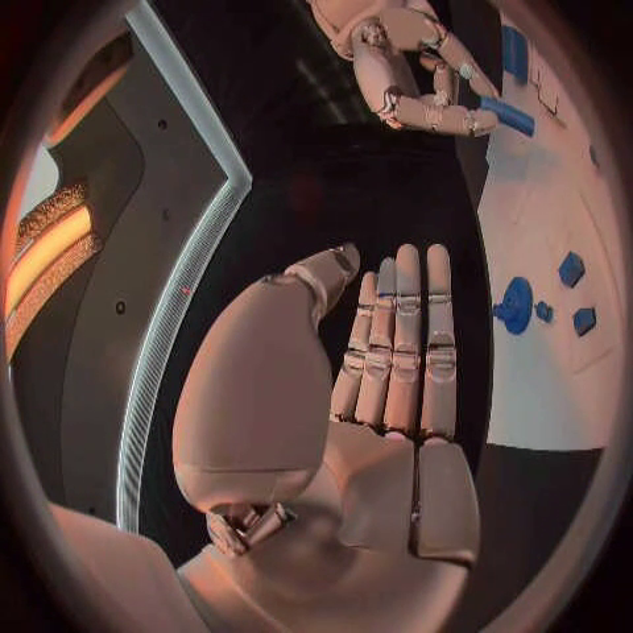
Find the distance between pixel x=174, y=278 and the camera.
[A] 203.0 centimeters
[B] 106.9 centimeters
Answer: [B] 106.9 centimeters
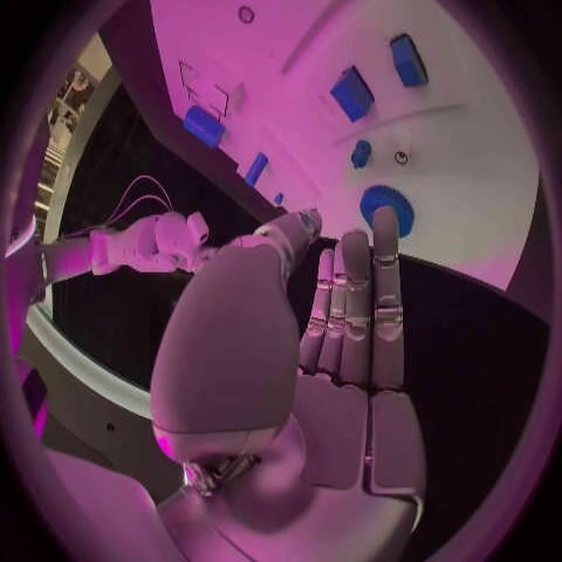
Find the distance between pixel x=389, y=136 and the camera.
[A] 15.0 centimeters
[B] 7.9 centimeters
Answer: [B] 7.9 centimeters
